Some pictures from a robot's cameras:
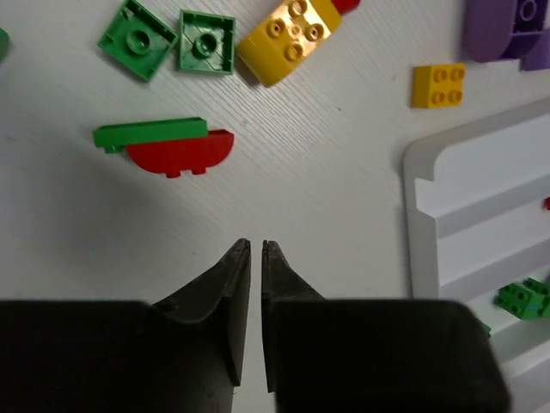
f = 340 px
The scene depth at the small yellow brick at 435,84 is 254 mm.
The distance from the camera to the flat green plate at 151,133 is 194 mm.
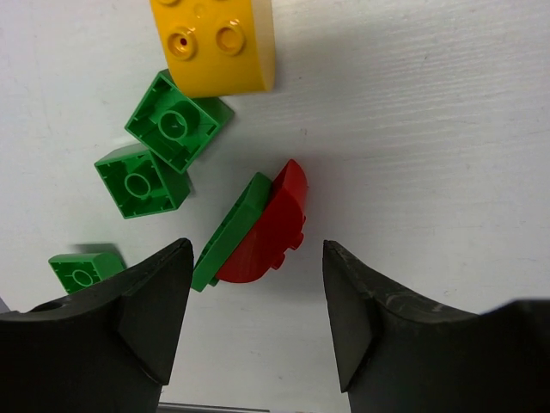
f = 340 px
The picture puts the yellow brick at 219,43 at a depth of 106 mm.
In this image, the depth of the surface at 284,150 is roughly 164 mm.
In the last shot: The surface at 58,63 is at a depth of 159 mm.
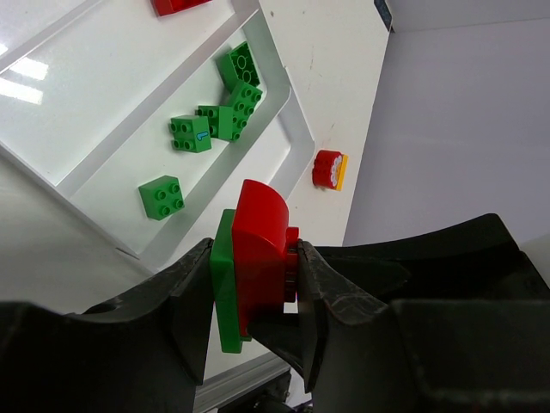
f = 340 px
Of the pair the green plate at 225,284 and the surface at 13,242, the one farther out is the surface at 13,242.
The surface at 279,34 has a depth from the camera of 430 mm.
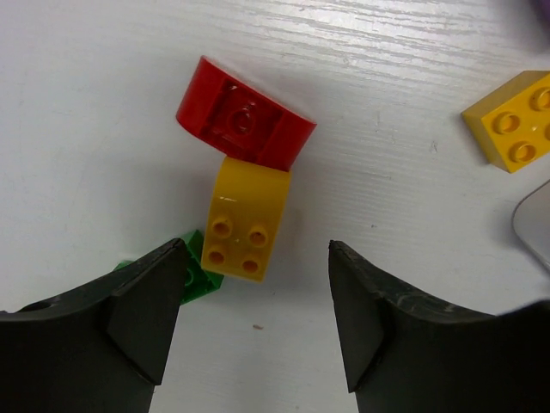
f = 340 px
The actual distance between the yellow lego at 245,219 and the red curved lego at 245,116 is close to 47 mm.
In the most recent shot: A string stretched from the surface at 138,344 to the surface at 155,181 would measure 112 mm.
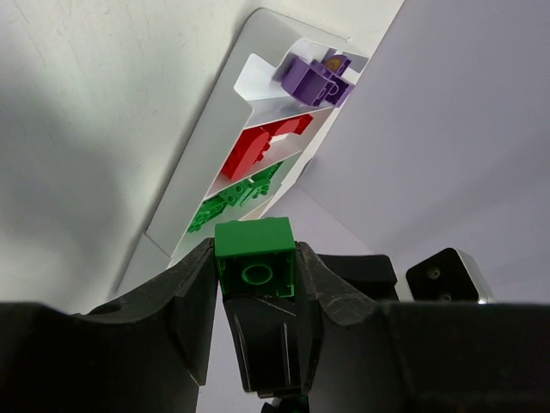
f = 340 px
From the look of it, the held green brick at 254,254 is 131 mm from the camera.
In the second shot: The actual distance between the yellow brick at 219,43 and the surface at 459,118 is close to 105 mm.
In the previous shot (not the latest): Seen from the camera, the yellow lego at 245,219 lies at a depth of 150 mm.
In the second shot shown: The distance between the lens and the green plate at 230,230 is 155 mm.
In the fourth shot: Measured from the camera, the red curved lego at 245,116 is 154 mm away.
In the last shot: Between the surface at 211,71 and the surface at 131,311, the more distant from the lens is the surface at 211,71.
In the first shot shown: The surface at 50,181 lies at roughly 214 mm from the camera.
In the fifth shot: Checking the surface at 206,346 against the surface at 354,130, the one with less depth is the surface at 206,346.
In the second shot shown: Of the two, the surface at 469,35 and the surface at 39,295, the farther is the surface at 39,295.
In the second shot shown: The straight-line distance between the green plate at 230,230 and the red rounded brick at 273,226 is 20 mm.
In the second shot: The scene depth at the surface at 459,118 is 143 mm.
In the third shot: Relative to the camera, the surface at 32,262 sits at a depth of 254 mm.
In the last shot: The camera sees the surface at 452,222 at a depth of 763 mm.
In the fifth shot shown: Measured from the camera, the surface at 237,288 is 148 mm away.
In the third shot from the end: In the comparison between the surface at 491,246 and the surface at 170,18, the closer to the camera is the surface at 491,246.
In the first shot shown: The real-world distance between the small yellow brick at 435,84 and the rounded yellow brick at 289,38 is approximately 131 mm.
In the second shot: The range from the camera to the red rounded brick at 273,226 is 150 mm.
